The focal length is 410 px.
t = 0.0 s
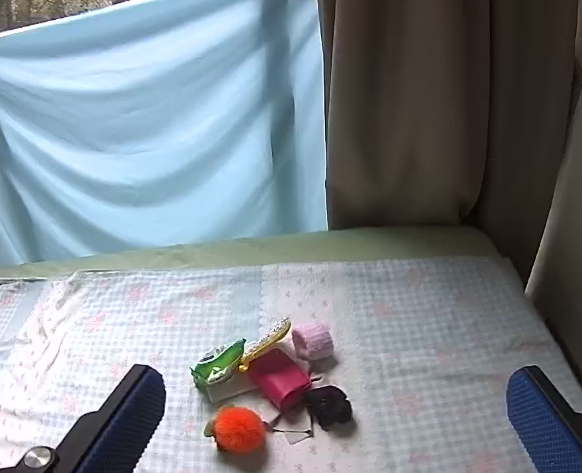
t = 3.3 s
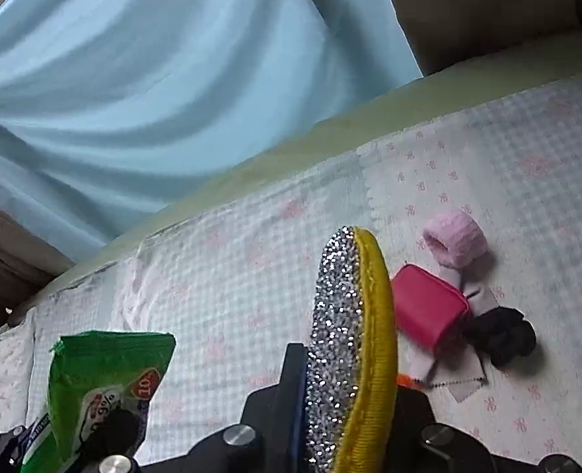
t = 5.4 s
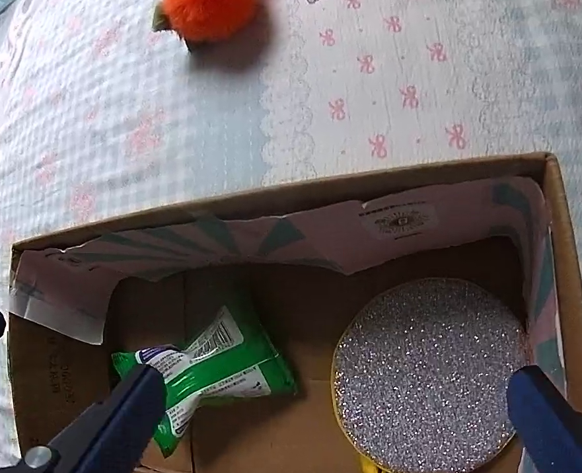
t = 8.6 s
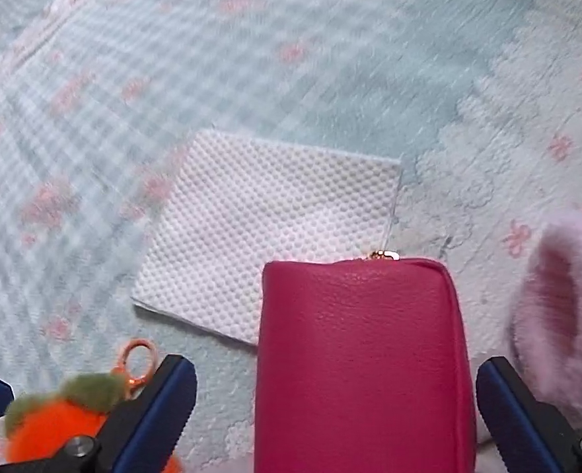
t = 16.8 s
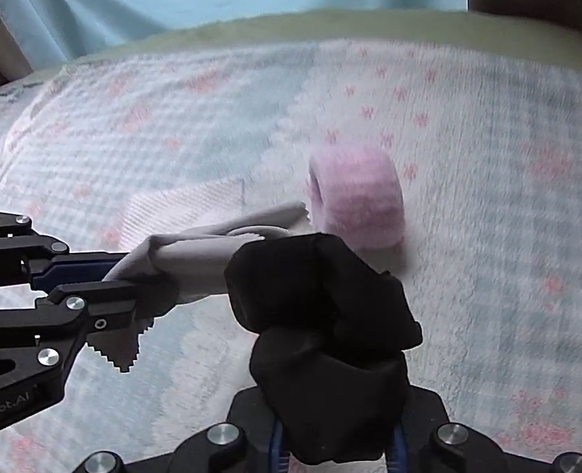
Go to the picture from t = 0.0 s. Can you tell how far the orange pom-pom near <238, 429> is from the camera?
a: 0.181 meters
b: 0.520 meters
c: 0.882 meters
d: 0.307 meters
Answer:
b
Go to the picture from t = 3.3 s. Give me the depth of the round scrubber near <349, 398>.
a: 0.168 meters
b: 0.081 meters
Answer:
b
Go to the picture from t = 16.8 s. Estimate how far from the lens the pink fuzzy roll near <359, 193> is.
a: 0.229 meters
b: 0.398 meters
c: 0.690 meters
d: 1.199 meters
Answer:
a
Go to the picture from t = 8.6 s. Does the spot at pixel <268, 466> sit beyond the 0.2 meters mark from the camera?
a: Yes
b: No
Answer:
b
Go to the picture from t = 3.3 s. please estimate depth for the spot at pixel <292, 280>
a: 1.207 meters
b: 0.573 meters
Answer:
b
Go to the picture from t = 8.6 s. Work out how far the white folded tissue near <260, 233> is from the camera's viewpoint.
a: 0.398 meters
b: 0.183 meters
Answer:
b
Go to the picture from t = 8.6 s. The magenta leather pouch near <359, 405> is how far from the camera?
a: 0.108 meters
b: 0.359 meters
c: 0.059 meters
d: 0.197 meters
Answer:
a
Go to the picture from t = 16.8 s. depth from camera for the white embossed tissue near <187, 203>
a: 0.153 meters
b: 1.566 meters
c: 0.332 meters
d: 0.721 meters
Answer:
c
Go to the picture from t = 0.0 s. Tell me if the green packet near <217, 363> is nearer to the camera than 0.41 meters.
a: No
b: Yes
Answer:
a
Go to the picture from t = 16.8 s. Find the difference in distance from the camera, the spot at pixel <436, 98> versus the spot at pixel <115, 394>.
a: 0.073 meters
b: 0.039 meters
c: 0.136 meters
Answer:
a
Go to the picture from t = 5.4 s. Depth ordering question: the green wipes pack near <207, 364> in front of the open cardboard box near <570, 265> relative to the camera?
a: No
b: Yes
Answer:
a
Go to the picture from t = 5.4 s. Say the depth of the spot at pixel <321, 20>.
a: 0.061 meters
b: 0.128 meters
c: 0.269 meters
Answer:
c
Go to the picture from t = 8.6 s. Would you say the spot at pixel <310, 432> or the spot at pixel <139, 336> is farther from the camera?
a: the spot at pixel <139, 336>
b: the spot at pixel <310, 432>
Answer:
a
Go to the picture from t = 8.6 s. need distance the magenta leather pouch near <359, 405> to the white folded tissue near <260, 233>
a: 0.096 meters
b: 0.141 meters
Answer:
a
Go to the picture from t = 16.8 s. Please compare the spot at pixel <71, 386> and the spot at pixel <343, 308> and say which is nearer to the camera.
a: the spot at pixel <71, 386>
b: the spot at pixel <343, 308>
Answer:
b
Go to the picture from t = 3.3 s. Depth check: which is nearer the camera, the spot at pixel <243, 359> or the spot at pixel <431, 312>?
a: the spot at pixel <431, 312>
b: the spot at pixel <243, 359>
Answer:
a
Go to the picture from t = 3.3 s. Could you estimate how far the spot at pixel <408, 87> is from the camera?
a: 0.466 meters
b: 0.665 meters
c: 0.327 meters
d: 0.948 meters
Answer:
b
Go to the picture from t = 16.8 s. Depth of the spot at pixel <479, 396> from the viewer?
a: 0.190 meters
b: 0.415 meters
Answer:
a
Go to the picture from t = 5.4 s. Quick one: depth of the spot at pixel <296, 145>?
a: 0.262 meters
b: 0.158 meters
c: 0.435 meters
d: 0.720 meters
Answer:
a
